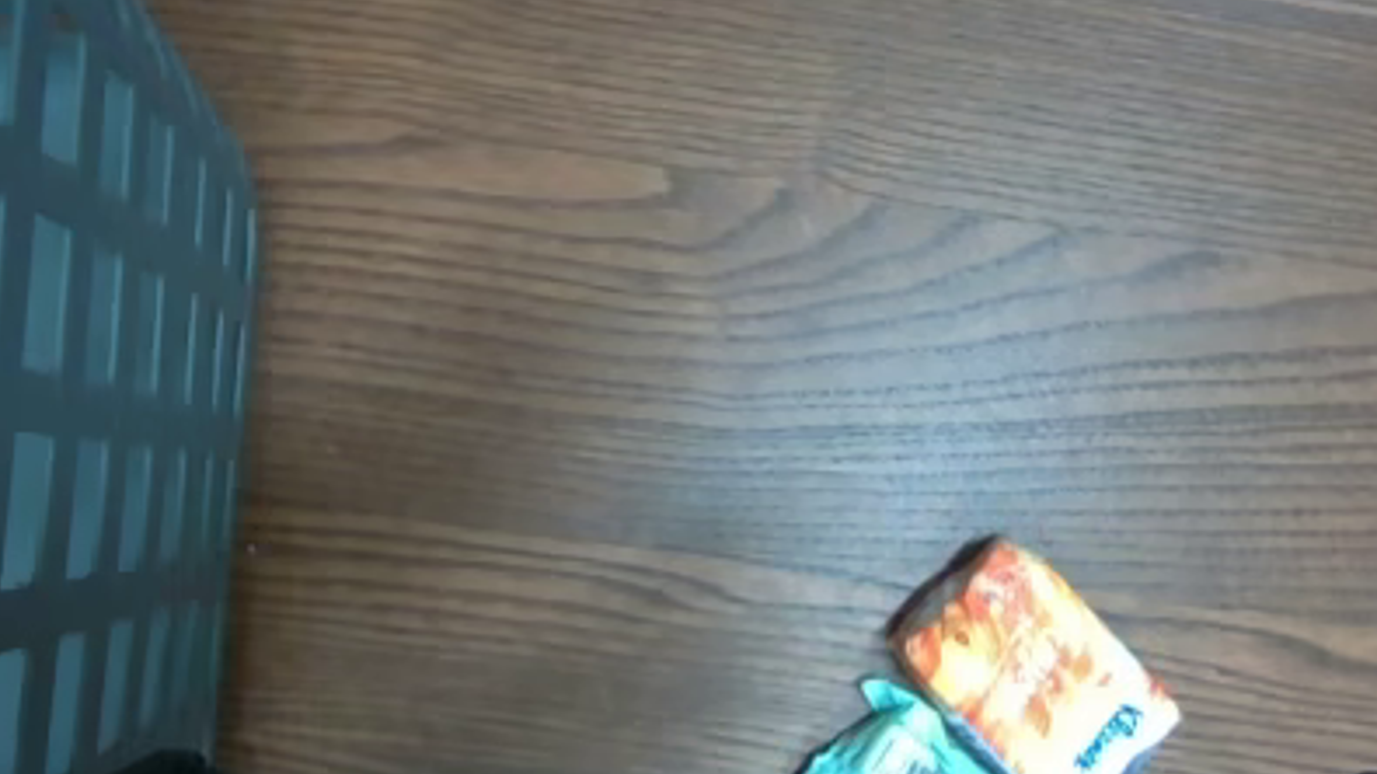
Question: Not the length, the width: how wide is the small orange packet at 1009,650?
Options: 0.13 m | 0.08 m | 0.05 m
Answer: 0.05 m

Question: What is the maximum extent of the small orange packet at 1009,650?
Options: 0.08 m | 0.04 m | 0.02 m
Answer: 0.08 m

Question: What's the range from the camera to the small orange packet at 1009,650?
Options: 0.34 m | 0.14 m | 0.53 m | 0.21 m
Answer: 0.34 m

